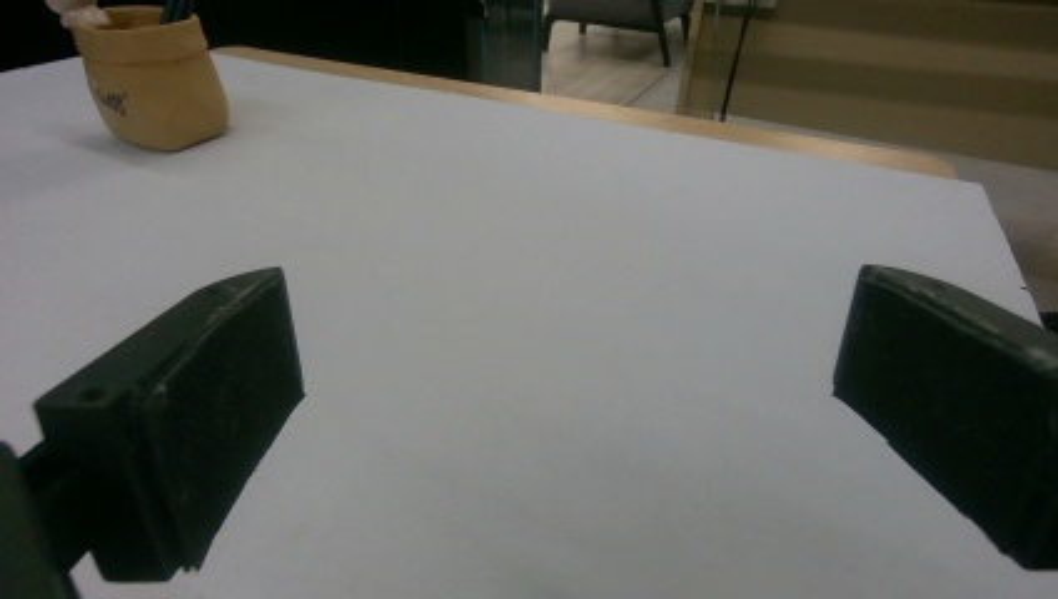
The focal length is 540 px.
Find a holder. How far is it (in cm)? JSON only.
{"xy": [150, 81], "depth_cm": 34.1}
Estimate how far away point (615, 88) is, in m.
2.78
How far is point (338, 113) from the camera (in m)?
0.44
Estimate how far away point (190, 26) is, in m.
0.34
